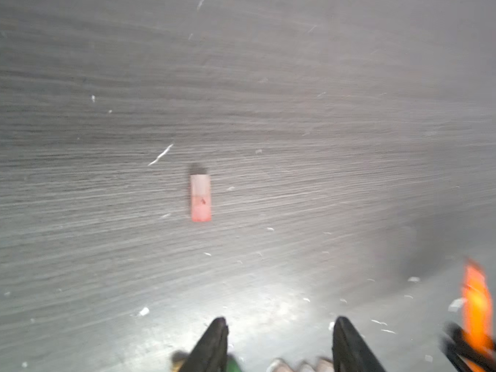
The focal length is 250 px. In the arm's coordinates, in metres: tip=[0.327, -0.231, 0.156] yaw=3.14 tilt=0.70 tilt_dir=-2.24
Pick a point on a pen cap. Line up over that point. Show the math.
Pen cap: pixel (200, 198)
Going straight down, the gripper lands at: (204, 265)
Error right in the image ~ -0.007 m
Error up in the image ~ 0.054 m
Image right, in the arm's axes = (cos(yaw), sin(yaw)) = (cos(3.14), sin(3.14)) = (-1.000, 0.002)
Image up, in the arm's axes = (-sin(yaw), cos(yaw)) = (-0.002, -1.000)
Move = error right * image right + error up * image up = -0.007 * (-1.000, 0.002) + 0.054 * (-0.002, -1.000) = (0.007, -0.054) m
Goal = tip + move = (0.327, -0.231) + (0.007, -0.054) = (0.334, -0.285) m
Distance to move = sqrt(0.007**2 + (-0.054)**2) = 0.054 m
Lined up to begin with (within 0.02 m)? 0.054 >= 0.02, so no
